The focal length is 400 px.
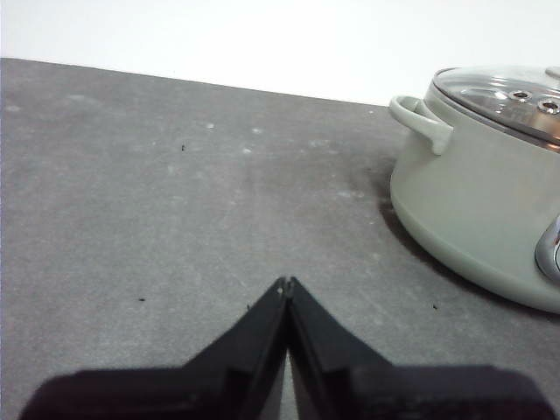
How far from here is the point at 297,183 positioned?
445 millimetres

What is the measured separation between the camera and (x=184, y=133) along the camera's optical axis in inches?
19.99

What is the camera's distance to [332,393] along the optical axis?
65 millimetres

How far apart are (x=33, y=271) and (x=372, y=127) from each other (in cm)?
52.1

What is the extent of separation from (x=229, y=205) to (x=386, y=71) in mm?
495

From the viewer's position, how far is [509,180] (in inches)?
10.90

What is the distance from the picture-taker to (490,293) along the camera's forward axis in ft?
1.10

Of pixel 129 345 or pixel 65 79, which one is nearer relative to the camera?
pixel 129 345

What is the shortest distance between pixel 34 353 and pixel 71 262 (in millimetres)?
77

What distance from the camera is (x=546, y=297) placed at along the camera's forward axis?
0.29 metres

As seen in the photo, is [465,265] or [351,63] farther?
[351,63]

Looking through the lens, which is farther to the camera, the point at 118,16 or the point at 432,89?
the point at 118,16

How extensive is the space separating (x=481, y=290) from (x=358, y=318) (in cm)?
12.5

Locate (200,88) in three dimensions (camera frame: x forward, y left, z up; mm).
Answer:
(672, 145, 206)

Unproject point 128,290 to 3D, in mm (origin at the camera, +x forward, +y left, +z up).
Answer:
(274, 109, -55)

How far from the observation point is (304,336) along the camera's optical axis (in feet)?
0.30

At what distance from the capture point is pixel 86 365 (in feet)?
0.73
